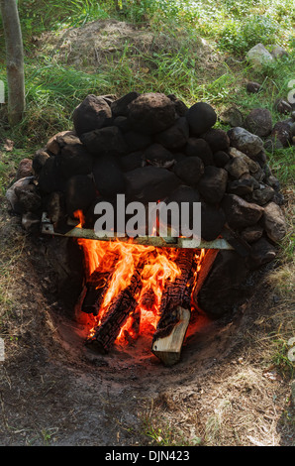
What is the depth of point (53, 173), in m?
3.21
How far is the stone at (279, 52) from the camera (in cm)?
516.0
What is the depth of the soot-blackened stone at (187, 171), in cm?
306.1
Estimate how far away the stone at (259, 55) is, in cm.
497.3
